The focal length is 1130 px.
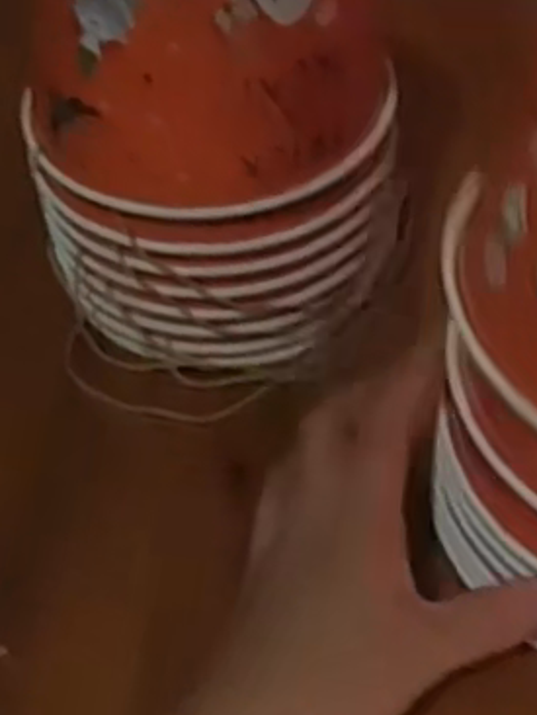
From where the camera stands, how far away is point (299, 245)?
490 millimetres

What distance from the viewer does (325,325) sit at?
0.518 meters

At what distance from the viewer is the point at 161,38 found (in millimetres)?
404

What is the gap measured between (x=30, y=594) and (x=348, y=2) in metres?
0.263

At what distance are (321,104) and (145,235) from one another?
0.300 ft

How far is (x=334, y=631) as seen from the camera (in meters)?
0.384

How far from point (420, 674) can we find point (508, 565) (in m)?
0.060

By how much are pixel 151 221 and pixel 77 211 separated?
33mm

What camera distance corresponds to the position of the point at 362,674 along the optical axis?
37.9cm

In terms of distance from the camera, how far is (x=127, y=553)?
0.465m

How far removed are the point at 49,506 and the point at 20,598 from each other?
0.038 meters

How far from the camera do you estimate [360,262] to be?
20.47 inches

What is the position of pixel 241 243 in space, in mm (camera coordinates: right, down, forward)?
(-12, -49, 480)

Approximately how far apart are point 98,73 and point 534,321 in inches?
7.61

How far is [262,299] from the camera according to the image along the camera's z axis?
19.55 inches

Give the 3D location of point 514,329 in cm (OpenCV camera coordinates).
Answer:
(7.4, -0.9, 34.1)

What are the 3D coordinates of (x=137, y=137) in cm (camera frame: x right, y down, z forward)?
(-5.0, -8.5, 43.0)

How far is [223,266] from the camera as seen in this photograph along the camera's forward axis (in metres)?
0.483
